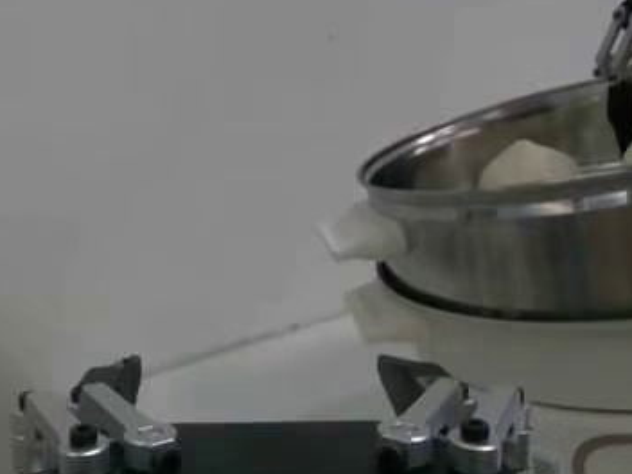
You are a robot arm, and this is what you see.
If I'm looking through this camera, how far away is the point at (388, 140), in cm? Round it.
Approximately 71 centimetres.
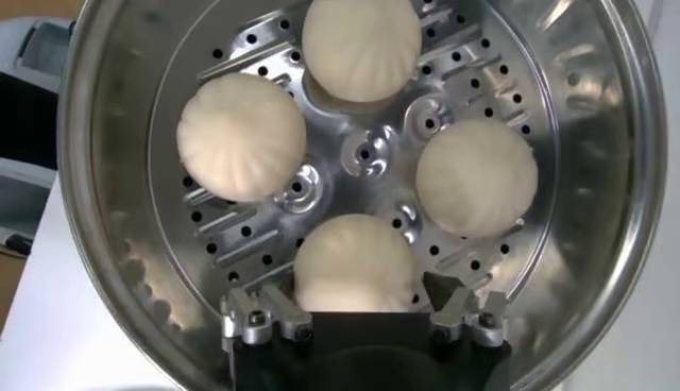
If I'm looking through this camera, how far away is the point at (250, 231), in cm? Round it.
Approximately 23 centimetres.
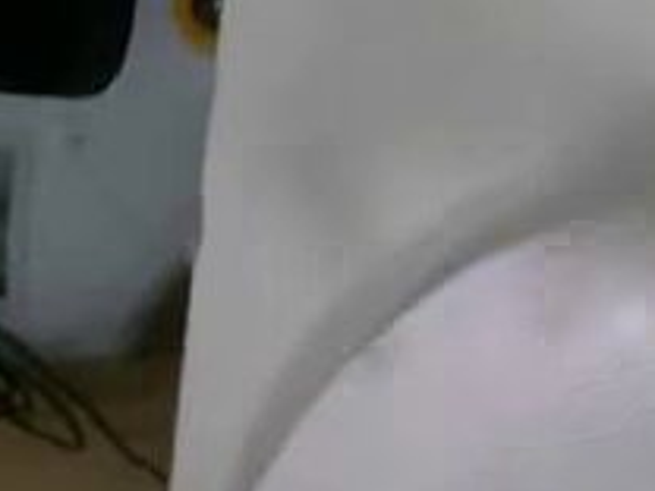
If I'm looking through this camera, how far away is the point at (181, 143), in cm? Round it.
Approximately 92 centimetres.
